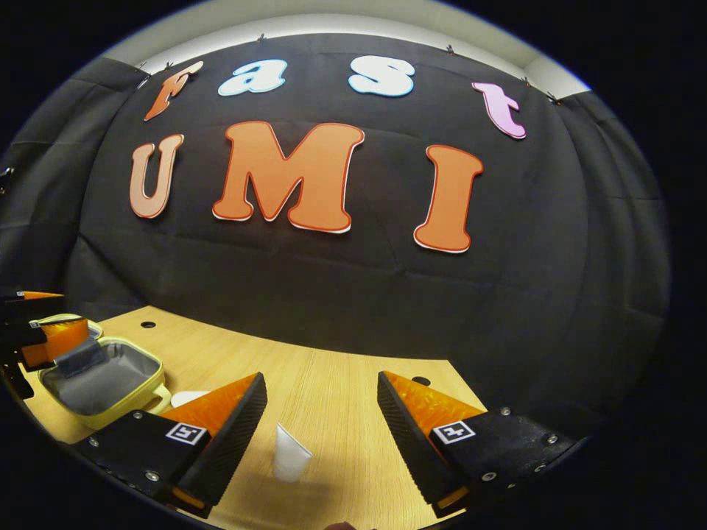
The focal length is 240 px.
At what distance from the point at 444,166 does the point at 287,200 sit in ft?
1.239

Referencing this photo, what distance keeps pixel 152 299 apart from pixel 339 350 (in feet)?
2.100

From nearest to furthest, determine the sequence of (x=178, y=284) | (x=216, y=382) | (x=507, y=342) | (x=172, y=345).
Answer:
(x=216, y=382)
(x=172, y=345)
(x=178, y=284)
(x=507, y=342)

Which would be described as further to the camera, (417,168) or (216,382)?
(417,168)

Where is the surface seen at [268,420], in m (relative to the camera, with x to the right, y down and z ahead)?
(-0.139, 0.316, 0.312)

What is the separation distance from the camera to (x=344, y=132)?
46.1cm

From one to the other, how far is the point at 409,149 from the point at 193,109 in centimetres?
65.0

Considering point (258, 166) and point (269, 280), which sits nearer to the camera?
point (258, 166)

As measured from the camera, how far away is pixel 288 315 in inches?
22.57

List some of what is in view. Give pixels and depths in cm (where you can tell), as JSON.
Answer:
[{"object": "suitcase", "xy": [99, 379]}, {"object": "light wooden table", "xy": [331, 397], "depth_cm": 41.8}, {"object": "white tube", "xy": [290, 453]}]

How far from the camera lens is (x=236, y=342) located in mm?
547

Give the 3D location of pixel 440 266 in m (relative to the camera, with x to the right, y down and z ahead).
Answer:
(0.212, 0.002, 0.541)

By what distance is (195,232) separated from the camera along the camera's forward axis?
49.8 cm

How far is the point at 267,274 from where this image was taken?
0.535 meters

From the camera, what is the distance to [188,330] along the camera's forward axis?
0.528m

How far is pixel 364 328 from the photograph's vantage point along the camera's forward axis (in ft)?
1.925

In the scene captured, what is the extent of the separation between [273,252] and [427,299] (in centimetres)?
39.4

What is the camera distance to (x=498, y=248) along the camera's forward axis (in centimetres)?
53.5
